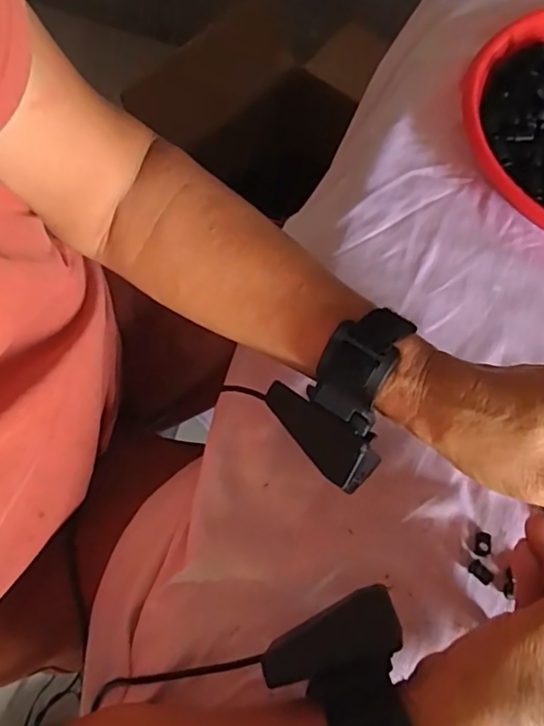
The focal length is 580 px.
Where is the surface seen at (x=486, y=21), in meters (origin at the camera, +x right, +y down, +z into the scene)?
(0.184, -0.293, 0.495)

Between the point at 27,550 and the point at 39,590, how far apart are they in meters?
0.07

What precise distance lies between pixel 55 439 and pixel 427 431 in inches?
7.96

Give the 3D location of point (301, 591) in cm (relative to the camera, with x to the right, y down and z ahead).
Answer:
(1.7, 13.0, 32.9)

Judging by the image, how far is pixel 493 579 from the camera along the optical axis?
337mm

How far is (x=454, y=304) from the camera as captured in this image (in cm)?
40.7

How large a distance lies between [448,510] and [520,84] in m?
0.33

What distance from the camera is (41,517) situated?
32.1 cm

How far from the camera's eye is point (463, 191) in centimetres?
44.3

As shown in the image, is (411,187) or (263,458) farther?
(411,187)

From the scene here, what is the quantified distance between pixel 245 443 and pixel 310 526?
68mm

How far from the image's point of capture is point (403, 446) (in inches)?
14.32

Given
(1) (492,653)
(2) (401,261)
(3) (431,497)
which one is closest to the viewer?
(1) (492,653)

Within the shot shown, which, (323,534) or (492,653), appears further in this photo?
(323,534)

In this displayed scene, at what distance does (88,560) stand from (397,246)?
30.3cm

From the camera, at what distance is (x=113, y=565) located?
0.36 meters

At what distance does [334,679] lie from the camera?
0.28 metres

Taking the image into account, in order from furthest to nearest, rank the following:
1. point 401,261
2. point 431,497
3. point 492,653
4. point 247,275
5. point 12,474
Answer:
point 401,261 > point 431,497 > point 247,275 > point 12,474 > point 492,653

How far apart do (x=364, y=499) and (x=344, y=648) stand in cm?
9.2

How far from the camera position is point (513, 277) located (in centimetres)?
41.0

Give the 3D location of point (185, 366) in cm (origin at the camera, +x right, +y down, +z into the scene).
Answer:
(-7.3, 0.3, 48.5)

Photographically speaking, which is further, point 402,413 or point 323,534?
point 323,534

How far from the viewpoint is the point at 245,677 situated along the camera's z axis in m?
0.32
